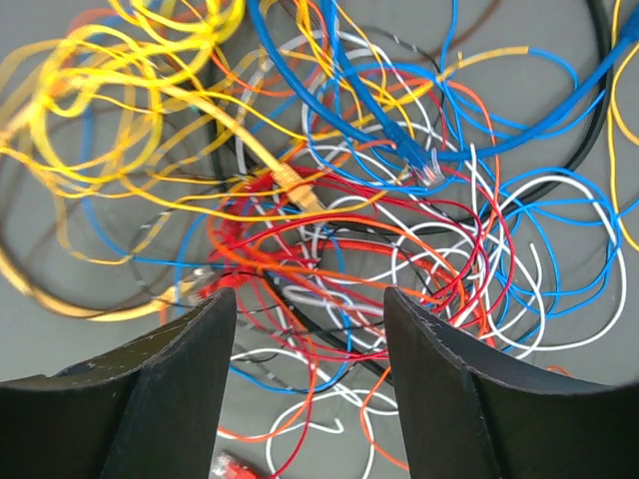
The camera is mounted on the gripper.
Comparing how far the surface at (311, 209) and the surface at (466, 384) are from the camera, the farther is the surface at (311, 209).
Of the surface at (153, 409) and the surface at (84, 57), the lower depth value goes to the surface at (153, 409).
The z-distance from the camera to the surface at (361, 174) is 249mm.
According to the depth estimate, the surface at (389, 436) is 264mm from the camera.
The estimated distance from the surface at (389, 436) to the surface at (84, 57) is 318mm.
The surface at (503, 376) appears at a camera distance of 70mm.
